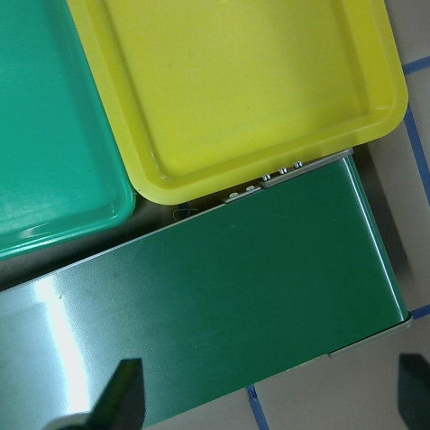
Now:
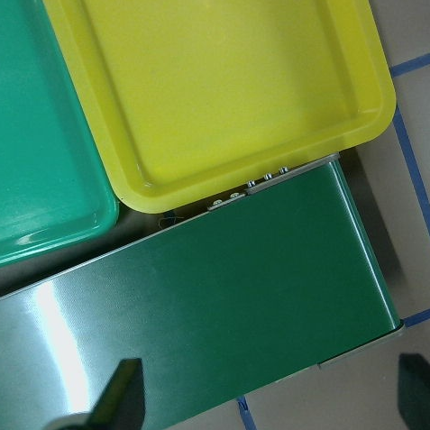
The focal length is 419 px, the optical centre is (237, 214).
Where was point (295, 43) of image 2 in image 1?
[309, 40]
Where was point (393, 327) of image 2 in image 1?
[401, 319]
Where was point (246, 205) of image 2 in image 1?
[261, 199]
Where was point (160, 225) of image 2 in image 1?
[175, 217]
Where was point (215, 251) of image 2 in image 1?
[231, 242]
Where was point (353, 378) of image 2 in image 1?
[360, 368]
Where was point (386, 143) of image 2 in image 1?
[397, 141]
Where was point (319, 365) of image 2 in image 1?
[329, 355]
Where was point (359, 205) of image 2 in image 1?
[369, 200]
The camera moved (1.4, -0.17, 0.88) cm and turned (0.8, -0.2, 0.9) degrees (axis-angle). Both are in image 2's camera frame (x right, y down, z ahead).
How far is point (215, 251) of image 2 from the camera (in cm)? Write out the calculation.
In image 1: (231, 242)
Lens distortion: small
Without the rotation = (231, 242) rotated by (-0.8, 0.2, -0.9) degrees = (233, 248)
Shift in x = 233 - 215 = 18 px
Pixels from centre = 233 - 237 = -4 px
Depth = (focal length × move right - pixels from centre × move ahead) / shift = (419 × 1.4 - (-4) × 0.88) / 18 = (586.6 - (-3.52)) / 18 = 590.12 / 18 = 32.8 cm
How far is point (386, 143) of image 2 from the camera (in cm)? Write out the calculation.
In image 1: (397, 141)
Lens distortion: small
Without the rotation = (397, 141) rotated by (-0.8, 0.2, -0.9) degrees = (397, 144)
Shift in x = 397 - 386 = 11 px
Pixels from centre = 397 - 237 = 160 px
Depth = (focal length × move right - pixels from centre × move ahead) / shift = (419 × 1.4 - 160 × 0.88) / 11 = (586.6 - 140.8) / 11 = 445.8 / 11 = 40.5 cm
